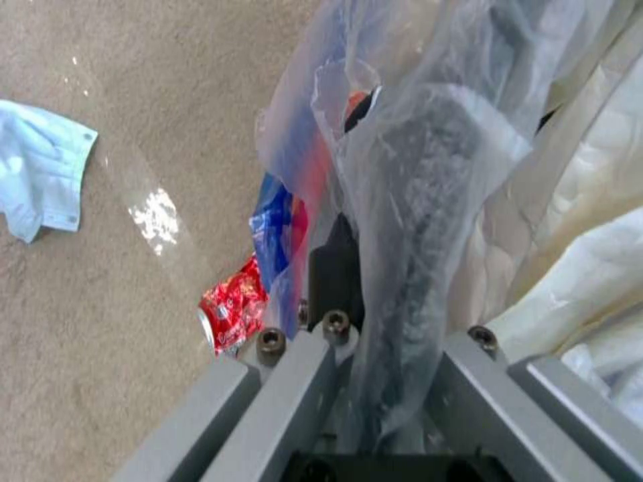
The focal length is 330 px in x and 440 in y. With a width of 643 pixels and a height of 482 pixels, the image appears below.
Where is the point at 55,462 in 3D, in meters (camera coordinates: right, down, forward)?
(-0.284, 0.179, 0.345)

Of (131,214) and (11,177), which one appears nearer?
(11,177)

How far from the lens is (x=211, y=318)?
0.36 meters

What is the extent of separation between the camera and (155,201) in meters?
0.37

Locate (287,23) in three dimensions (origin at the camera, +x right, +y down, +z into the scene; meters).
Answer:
(-0.043, -0.209, 0.418)

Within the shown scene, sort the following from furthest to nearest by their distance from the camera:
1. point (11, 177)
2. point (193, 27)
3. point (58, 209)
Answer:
point (193, 27) > point (58, 209) > point (11, 177)

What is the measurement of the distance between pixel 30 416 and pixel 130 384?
98 millimetres

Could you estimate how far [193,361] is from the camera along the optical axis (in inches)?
14.93

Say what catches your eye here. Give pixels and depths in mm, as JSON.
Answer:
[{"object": "red soda can", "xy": [231, 310], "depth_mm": 362}, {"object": "light-blue cloth", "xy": [40, 168], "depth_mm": 328}]

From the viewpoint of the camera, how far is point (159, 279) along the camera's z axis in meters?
0.37

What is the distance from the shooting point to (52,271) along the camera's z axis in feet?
1.14

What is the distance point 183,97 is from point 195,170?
6.5cm

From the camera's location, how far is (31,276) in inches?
13.49

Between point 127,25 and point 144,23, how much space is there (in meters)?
0.02

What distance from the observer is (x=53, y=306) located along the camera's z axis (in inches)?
13.66

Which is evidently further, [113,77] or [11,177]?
[113,77]

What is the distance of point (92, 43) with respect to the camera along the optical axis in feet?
1.18

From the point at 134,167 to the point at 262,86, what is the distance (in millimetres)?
164
